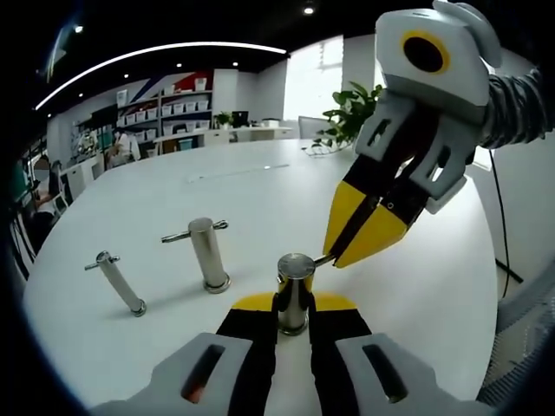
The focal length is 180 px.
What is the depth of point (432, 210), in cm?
8.4
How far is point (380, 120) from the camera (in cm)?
10.4
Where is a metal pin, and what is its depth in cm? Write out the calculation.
Pixel: (296, 268)
Endpoints: (278, 294), (310, 294)
Size in the image = 310 − 278 = 32 px
Actual size ≈ 1.8 cm
Depth = focal length × actual size / size in the image = 180 × 1.8 / 32 = 10.1 cm
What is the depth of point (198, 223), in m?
0.121
